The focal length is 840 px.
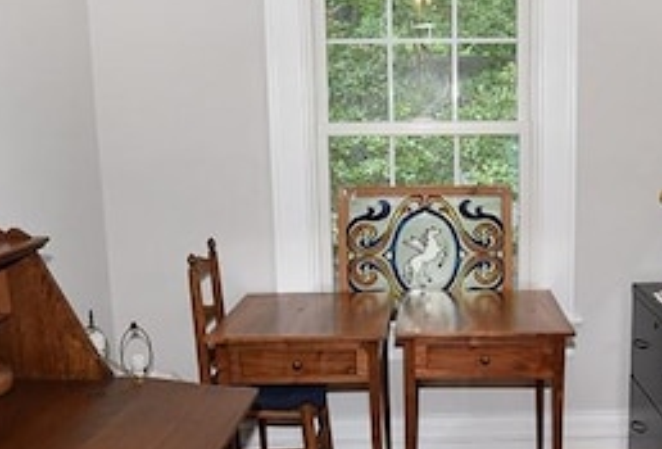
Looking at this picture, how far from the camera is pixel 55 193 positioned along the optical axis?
2988mm

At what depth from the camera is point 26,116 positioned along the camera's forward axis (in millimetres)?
2804

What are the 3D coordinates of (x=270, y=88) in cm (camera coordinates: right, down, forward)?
(-21, -51, 330)

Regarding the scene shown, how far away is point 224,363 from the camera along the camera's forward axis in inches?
111

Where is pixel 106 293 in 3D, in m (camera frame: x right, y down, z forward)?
(-0.85, 0.27, 3.40)

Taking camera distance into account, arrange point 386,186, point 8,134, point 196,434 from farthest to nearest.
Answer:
point 386,186
point 8,134
point 196,434

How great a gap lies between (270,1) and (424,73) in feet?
2.10

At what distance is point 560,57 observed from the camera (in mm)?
3162

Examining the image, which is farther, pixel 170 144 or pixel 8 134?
pixel 170 144

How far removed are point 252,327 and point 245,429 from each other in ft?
2.41

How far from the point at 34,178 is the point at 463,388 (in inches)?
69.3

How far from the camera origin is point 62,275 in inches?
119

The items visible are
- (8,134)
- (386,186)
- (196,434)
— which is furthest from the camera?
(386,186)

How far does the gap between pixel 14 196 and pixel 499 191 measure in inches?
64.5

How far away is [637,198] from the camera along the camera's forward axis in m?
3.20

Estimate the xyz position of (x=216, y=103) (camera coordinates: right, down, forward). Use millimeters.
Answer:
(-416, -452, 3337)

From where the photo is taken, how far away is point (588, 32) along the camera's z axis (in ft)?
10.3

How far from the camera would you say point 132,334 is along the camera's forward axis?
7.34 ft

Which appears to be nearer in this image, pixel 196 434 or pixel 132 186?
pixel 196 434

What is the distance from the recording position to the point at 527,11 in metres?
3.26

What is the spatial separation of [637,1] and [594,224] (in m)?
0.86

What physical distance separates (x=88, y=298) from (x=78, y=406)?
49.9 inches

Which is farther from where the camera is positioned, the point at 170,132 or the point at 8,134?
the point at 170,132
